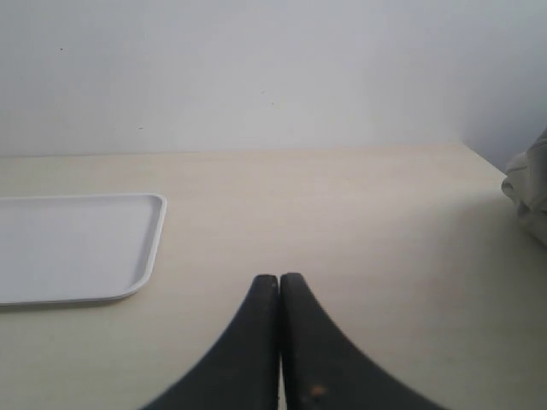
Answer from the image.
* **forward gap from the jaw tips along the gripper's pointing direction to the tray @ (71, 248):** 31 cm
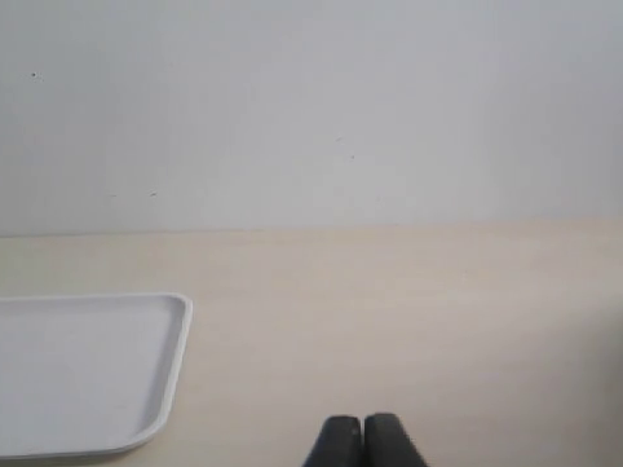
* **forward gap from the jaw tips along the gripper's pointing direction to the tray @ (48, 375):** 31 cm
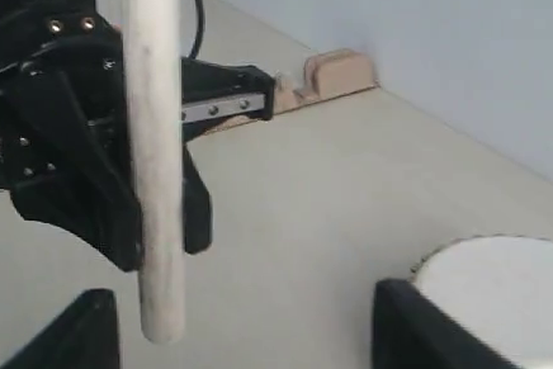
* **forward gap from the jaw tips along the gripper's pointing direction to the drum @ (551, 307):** 17 cm
